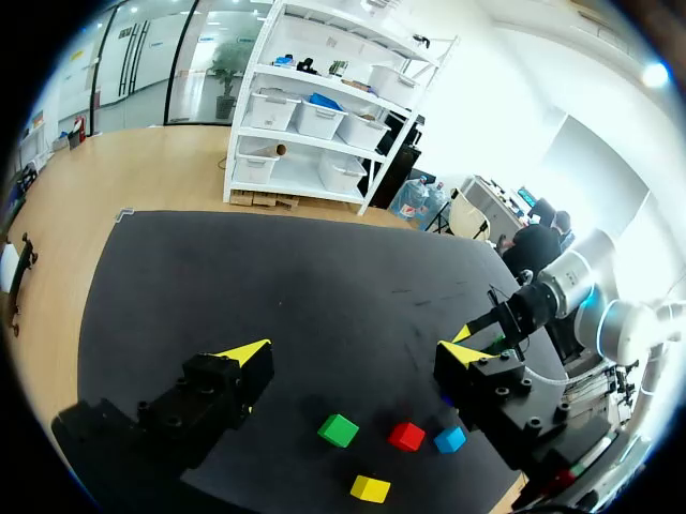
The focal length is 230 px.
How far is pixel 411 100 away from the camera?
3.961 ft

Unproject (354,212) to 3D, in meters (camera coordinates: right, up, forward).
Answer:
(0.008, 0.430, 1.942)

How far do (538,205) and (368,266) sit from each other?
302.2cm

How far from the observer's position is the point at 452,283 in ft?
1.68

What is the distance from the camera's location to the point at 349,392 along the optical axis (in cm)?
25.4

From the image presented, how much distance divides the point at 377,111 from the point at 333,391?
2058 millimetres

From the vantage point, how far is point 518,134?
226.9cm

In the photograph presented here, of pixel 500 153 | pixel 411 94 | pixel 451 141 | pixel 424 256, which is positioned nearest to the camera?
pixel 424 256

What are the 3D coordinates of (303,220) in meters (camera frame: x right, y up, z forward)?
(-0.099, 0.084, 0.441)

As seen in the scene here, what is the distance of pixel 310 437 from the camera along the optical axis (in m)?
0.20

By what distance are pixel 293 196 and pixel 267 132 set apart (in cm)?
59.7

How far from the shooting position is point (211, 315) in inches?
9.55

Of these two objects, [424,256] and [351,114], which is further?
[351,114]

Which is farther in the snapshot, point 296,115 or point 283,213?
point 283,213

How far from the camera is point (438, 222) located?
1.98m

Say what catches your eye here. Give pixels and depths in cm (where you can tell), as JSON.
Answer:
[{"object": "green cube", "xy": [340, 432], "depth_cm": 19.0}, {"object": "blue cube", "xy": [450, 439], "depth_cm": 21.6}, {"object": "yellow cube", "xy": [370, 489]}, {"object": "red cube", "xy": [406, 435], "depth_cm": 20.8}]

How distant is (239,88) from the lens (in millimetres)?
2011

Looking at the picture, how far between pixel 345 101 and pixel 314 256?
1.70 meters
